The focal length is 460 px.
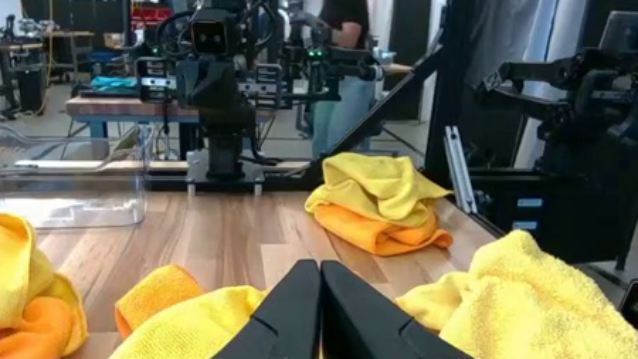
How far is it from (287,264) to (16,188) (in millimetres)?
492

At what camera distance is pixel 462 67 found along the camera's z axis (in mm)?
762

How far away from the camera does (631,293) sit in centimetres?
43.0

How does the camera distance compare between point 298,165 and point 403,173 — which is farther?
point 298,165

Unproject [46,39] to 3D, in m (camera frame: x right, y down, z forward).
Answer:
(-2.685, -1.385, 4.362)

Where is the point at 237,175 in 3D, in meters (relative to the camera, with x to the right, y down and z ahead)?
(-0.136, -0.007, 0.755)

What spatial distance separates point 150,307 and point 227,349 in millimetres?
312

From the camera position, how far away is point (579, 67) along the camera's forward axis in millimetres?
651

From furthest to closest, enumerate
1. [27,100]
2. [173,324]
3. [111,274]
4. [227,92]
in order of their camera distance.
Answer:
[27,100] > [227,92] > [111,274] > [173,324]

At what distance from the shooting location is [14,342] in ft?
0.974

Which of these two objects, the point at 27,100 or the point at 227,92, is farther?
the point at 27,100

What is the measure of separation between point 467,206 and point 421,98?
197 millimetres

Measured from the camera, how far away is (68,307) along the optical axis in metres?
0.367

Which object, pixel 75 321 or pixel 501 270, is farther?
pixel 501 270

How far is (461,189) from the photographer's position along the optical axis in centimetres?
75.3

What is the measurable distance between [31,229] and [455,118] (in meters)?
0.642

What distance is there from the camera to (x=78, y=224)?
0.588 meters

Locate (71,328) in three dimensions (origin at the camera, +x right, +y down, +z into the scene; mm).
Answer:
(-204, 123, 356)

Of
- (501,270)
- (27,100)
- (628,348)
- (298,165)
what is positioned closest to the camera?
(628,348)

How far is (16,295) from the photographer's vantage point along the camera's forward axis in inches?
12.06

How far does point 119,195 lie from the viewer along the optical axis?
69.9 centimetres

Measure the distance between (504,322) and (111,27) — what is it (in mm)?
4871

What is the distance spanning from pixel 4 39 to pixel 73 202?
4.694m
